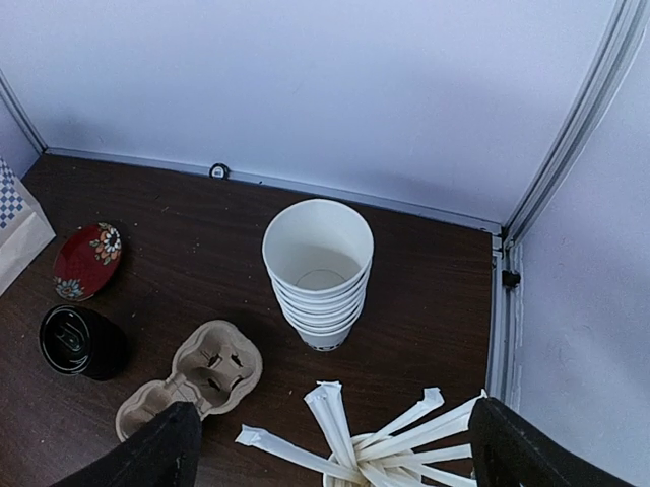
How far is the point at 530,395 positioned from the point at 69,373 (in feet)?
1.97

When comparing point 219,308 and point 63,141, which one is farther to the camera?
point 63,141

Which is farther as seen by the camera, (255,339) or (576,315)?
(255,339)

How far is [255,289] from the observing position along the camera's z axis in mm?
485

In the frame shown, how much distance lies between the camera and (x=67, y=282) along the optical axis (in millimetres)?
475

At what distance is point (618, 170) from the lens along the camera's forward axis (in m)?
0.28

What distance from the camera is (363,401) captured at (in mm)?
397

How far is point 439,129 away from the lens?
0.45 meters

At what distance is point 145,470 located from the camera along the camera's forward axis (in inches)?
2.44

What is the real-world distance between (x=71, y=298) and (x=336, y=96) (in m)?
0.52

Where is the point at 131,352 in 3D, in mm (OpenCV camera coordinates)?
(-287, 161, 425)

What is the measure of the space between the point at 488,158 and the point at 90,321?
58.6 cm

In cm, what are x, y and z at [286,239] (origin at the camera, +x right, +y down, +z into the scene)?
(-3.9, -0.1, 31.3)

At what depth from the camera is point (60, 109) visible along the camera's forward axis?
1.950 ft

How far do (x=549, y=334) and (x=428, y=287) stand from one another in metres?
0.19

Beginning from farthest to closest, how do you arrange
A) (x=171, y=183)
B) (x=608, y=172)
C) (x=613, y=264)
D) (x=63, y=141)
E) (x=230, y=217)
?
(x=63, y=141) > (x=171, y=183) > (x=230, y=217) > (x=608, y=172) > (x=613, y=264)

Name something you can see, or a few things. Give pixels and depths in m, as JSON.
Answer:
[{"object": "brown pulp two-cup carrier", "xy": [194, 380], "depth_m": 0.381}]

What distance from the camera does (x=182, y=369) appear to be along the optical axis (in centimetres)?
38.4
